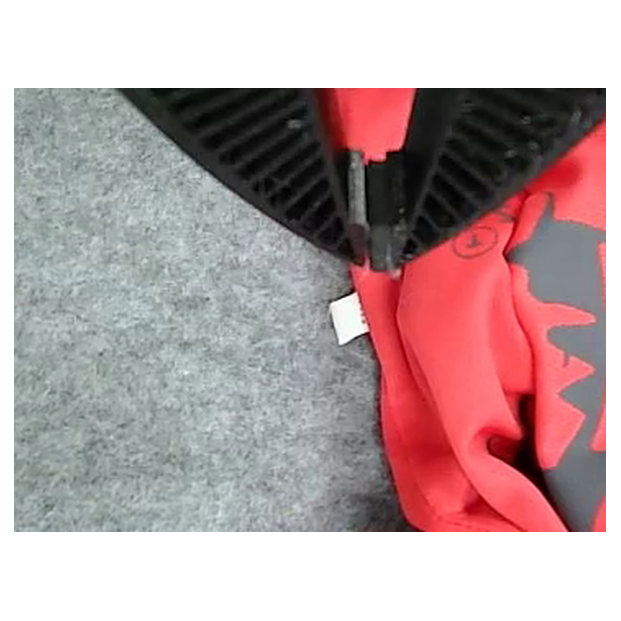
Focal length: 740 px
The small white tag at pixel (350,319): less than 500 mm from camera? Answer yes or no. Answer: Yes
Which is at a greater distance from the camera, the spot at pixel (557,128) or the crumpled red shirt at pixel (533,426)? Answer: It's the crumpled red shirt at pixel (533,426).
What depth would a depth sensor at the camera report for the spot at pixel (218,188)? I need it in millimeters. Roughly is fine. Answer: 245 mm from the camera.
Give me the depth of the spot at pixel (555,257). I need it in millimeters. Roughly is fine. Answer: 175 mm or so.
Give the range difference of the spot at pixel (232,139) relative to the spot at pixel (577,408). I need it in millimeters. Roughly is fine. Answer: Just about -71 mm.
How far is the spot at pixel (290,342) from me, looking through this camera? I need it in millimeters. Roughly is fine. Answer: Close to 229 mm.
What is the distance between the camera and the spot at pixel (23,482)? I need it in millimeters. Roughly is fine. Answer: The depth is 219 mm.
